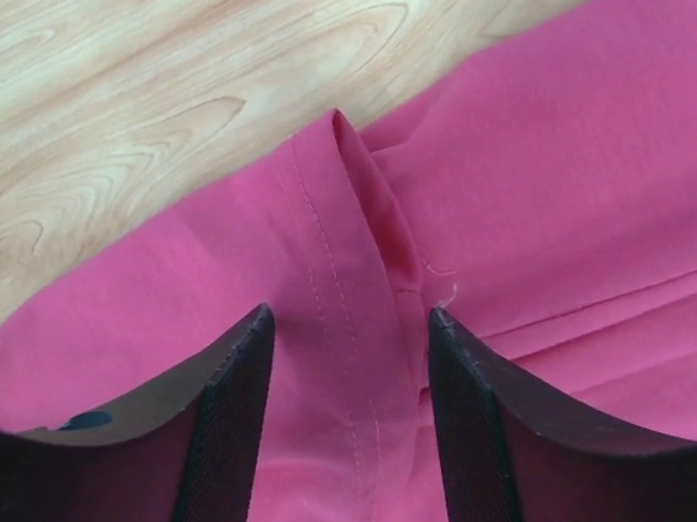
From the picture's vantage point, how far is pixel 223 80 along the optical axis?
0.596 feet

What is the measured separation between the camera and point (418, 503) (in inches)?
6.99

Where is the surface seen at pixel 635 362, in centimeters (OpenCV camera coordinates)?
(8.9, 3.1, 16.5)

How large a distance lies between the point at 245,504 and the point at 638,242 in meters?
0.130

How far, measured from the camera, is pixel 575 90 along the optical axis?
0.155 m

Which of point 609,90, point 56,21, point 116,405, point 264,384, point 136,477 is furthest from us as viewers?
point 56,21

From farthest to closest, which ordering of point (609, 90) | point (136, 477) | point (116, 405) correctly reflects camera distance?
1. point (609, 90)
2. point (116, 405)
3. point (136, 477)

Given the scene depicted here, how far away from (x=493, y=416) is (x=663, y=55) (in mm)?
133

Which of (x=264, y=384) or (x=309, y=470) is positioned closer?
(x=264, y=384)

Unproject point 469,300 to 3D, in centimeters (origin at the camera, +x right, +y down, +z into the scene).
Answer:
(3.7, 1.2, 16.5)

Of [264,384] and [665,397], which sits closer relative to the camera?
[264,384]

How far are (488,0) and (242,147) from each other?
3.64 inches

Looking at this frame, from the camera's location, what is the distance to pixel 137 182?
19.0cm

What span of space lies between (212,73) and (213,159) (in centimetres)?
2.9

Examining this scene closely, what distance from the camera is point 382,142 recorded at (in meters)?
0.167

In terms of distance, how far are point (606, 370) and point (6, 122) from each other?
22.3 centimetres

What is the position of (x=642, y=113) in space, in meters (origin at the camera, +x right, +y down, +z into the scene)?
(0.087, -0.043, 0.156)

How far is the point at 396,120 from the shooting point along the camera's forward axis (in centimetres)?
16.9

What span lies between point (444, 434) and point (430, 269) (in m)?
0.057

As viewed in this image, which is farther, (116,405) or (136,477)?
(116,405)

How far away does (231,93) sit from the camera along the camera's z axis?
18.2 centimetres

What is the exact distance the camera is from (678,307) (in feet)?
0.534

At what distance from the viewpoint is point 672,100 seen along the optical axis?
0.511ft
